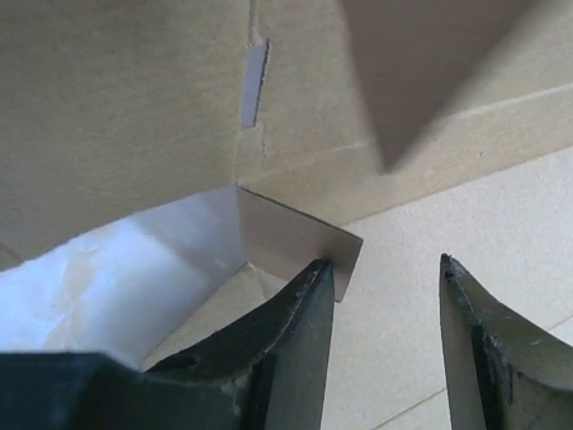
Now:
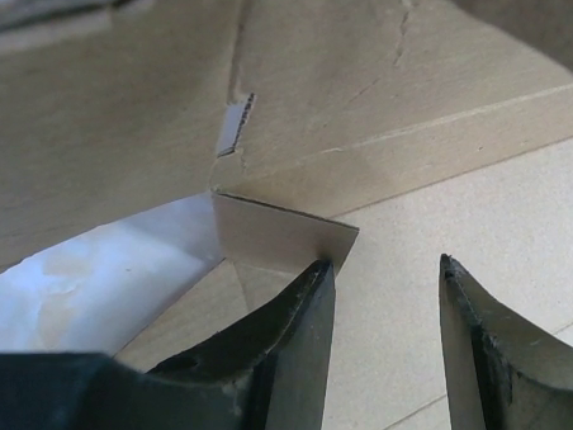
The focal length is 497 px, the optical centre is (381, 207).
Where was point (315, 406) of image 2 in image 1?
on the gripper
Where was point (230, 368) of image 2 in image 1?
on the gripper
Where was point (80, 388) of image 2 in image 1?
on the gripper
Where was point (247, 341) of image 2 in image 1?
on the gripper
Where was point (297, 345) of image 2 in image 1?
on the gripper
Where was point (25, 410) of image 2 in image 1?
on the gripper
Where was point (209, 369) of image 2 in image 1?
on the gripper
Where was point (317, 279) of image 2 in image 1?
on the gripper
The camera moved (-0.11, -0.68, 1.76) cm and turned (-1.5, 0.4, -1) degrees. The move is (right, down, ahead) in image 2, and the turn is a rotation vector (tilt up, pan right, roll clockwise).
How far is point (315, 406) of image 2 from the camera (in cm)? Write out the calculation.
Same point in image 1: it moves with the camera, so can't triangulate
Depth by eye: about 10.8 cm
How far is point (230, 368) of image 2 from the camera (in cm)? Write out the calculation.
Same point in image 1: it moves with the camera, so can't triangulate
Depth by eye: about 7.1 cm
